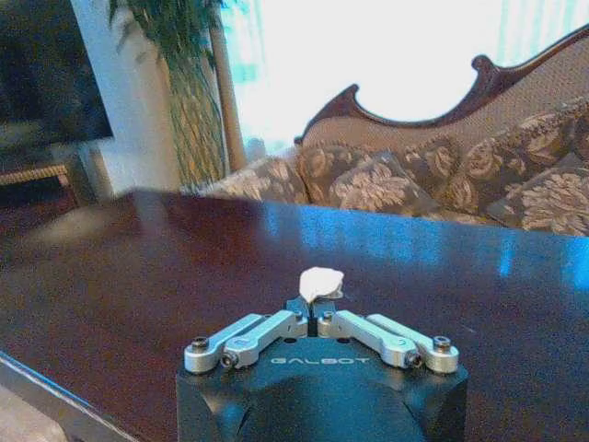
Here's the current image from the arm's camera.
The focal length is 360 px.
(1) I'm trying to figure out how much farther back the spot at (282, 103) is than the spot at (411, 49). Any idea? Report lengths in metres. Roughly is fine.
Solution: 0.5 metres
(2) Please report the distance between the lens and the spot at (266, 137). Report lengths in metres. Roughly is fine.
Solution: 2.8 metres
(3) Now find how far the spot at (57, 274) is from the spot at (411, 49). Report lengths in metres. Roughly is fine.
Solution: 2.2 metres
